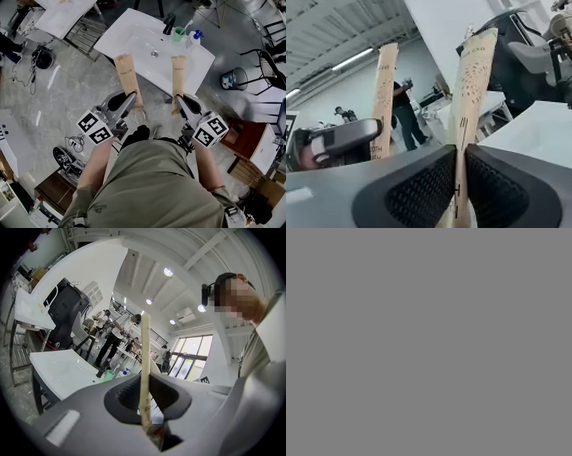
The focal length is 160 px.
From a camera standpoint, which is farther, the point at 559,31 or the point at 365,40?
the point at 365,40

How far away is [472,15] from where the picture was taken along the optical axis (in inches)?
91.40

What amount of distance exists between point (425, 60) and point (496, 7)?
2.27 m

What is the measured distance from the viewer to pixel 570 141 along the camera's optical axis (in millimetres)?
419

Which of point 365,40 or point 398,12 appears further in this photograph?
point 365,40

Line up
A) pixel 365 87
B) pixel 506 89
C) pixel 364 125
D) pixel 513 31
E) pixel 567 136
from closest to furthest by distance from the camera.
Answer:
pixel 364 125 → pixel 567 136 → pixel 513 31 → pixel 506 89 → pixel 365 87

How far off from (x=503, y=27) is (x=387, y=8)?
2768 millimetres

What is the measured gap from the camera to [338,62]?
4064 mm

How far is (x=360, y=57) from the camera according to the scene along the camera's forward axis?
164.89 inches

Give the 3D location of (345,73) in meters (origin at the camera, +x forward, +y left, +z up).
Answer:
(4.319, 2.308, 0.995)

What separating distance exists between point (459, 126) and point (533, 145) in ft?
2.07

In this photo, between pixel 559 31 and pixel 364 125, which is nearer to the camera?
pixel 364 125

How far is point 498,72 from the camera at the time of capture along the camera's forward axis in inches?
56.37

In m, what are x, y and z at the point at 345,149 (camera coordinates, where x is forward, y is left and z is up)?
(0.207, 0.103, -0.046)

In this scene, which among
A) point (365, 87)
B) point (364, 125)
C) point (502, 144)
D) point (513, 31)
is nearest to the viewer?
point (364, 125)

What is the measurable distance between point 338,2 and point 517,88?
2.65m

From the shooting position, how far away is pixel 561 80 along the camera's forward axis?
33.4cm

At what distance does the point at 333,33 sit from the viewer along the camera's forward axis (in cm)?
298.4

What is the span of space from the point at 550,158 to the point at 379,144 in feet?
1.90

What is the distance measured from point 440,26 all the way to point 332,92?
383.9cm

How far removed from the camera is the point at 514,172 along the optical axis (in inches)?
2.93

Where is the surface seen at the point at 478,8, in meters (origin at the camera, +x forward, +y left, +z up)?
(2.304, -0.789, 1.776)

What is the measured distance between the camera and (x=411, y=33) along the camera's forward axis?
13.486 ft
